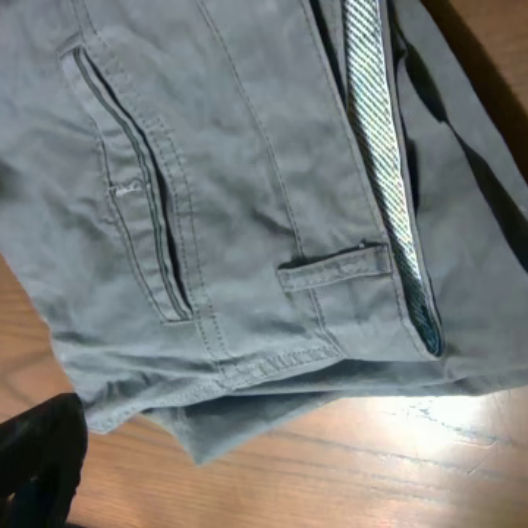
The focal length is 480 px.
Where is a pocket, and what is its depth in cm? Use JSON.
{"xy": [137, 184], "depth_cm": 22.5}
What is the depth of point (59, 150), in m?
0.240
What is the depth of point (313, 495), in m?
0.296
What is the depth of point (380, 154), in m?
0.177
